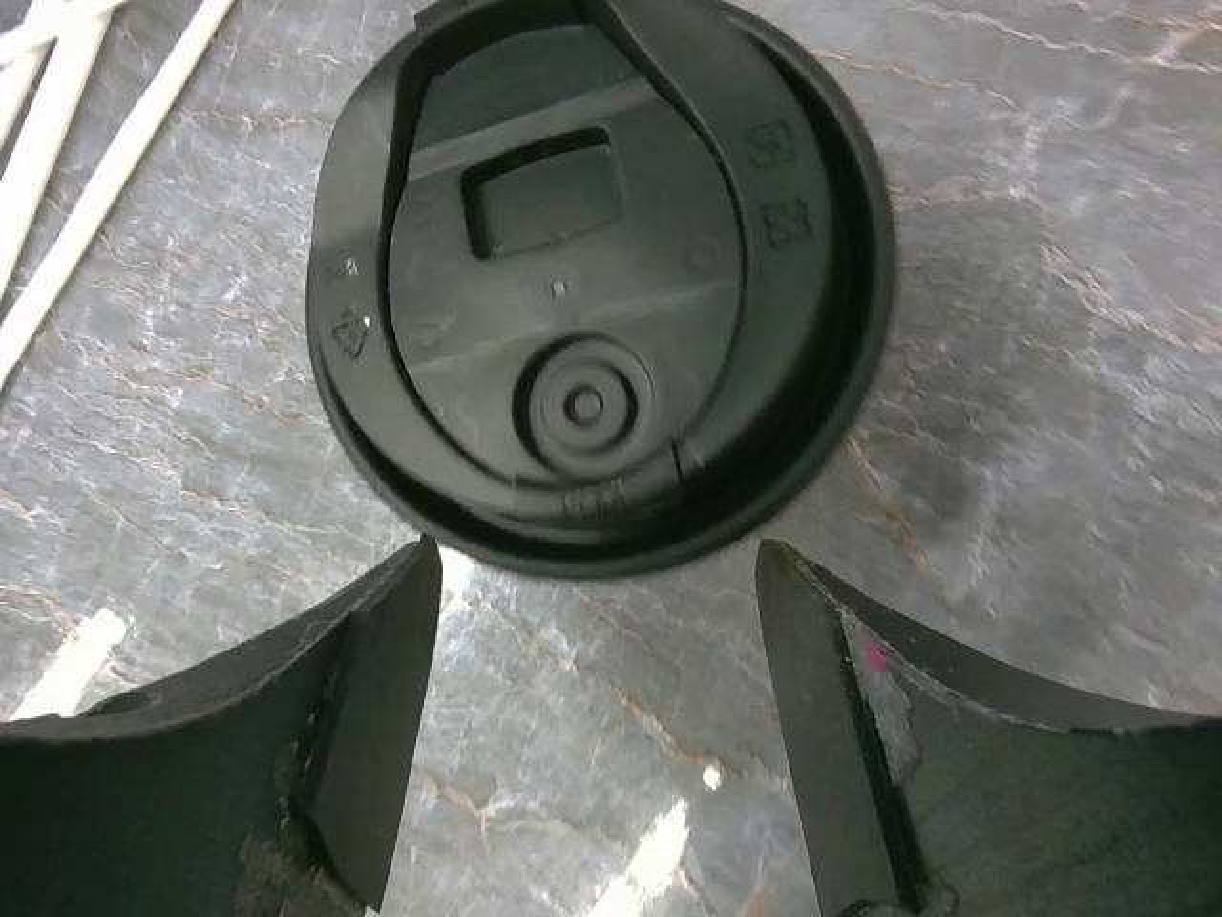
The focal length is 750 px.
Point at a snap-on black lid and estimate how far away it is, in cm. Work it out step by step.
Location: (604, 249)
Opposite edges: (310, 288), (890, 288)
Span in the image = 890 − 310 = 580 px
Actual span ≈ 7.9 cm
Depth = focal length × actual span / span in the image = 750 × 7.9 / 580 = 10.2 cm
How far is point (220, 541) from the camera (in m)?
0.226
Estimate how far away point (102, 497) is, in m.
0.237
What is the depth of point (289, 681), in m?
0.083
